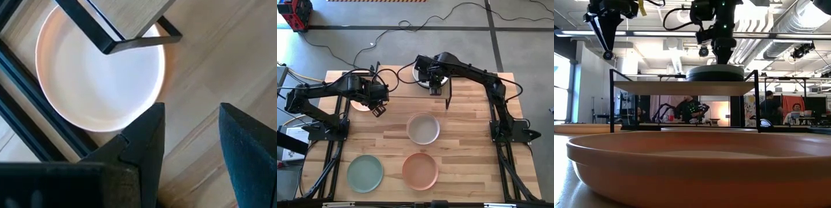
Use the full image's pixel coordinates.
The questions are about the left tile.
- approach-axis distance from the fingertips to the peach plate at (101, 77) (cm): 22.8
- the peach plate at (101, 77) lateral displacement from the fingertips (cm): left 11.0
